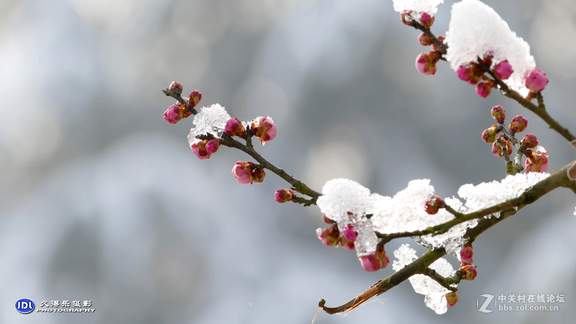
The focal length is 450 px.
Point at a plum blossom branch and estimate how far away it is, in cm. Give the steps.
Position in the image: (266, 165)
Edges: (199, 136), (319, 196)
Size in pixels = sqrt((319 - 199)**2 + (196 - 136)**2) = 134 px
Real size ~ 4.6 cm
Distance from the camera = focal length * real size / size in pixels = 450 * 4.6 / 134 = 15.4 cm
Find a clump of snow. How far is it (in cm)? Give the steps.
Position in the image: (412, 209)
Edges: (327, 215), (548, 174)
Size in pixels = sqrt((548 - 327)**2 + (215 - 174)**2) = 225 px
Real size ~ 6.3 cm
Distance from the camera = focal length * real size / size in pixels = 450 * 6.3 / 225 = 12.6 cm
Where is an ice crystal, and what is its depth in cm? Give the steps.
Position in the image: (426, 281)
Edges: (399, 247), (447, 308)
Size in pixels = sqrt((447 - 399)**2 + (308 - 247)**2) = 78 px
Real size ~ 3.0 cm
Distance from the camera = focal length * real size / size in pixels = 450 * 3.0 / 78 = 17.3 cm
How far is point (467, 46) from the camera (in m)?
0.117
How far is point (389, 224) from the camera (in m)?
0.124
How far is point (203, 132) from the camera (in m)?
0.161
